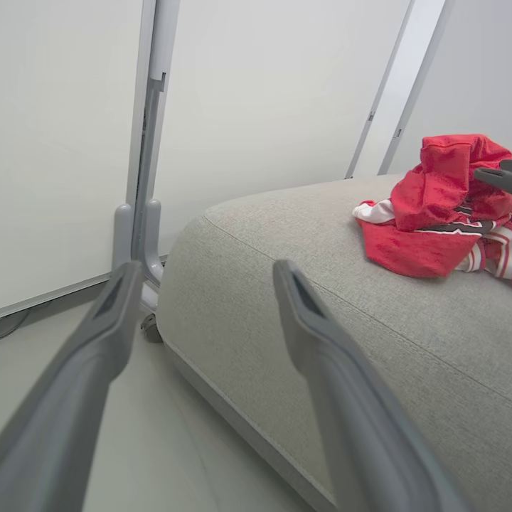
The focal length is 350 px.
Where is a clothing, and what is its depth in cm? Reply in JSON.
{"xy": [450, 222], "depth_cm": 37.8}
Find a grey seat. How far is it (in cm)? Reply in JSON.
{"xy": [494, 353], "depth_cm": 30.9}
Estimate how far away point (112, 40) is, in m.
0.558
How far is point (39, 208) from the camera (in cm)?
59.3
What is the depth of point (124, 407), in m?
0.583
